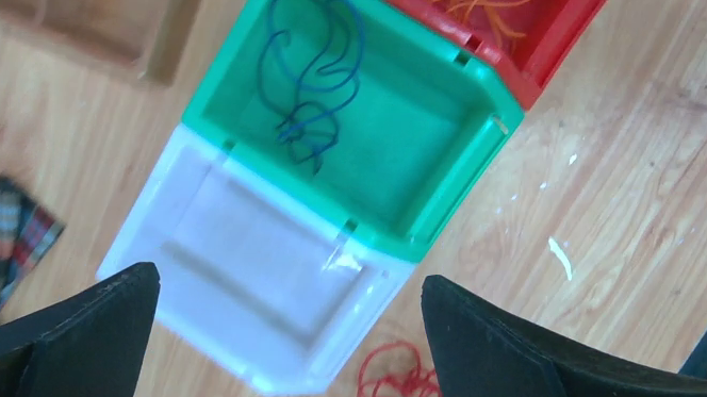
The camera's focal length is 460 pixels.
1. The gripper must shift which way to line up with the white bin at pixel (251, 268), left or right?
left
